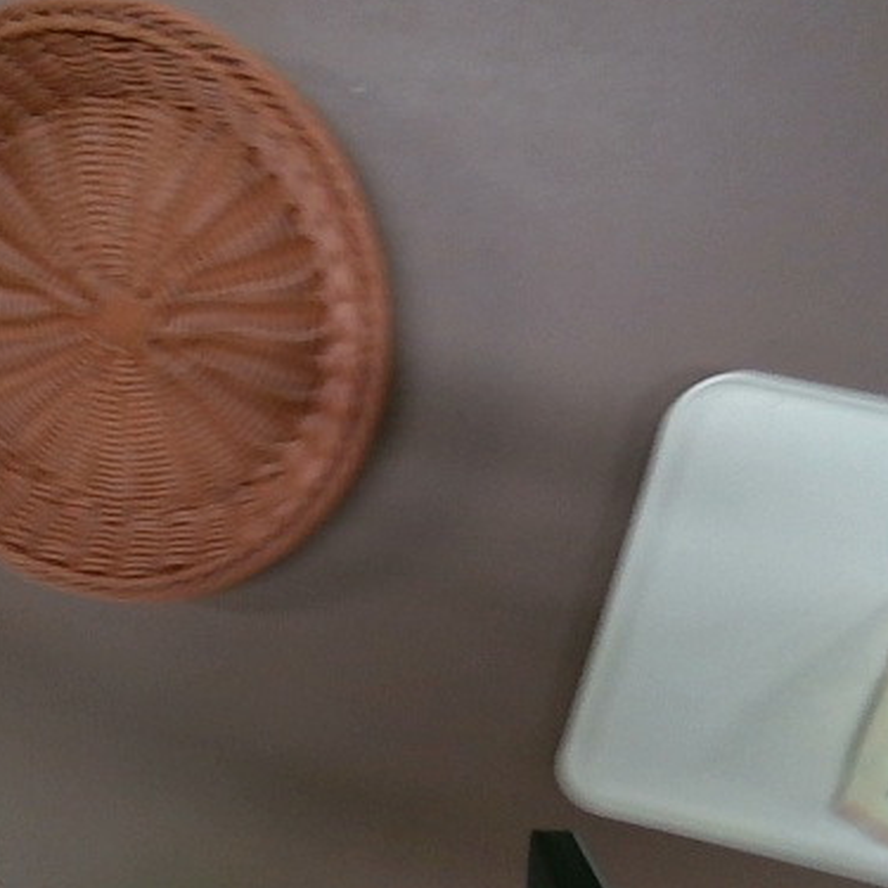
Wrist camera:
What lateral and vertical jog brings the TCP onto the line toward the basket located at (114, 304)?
Along its own axes, the gripper should go toward the basket by 4.0 in to the left and 5.0 in up.

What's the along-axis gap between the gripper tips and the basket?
The approach depth from the fingertips to the basket is about 13.9 in.

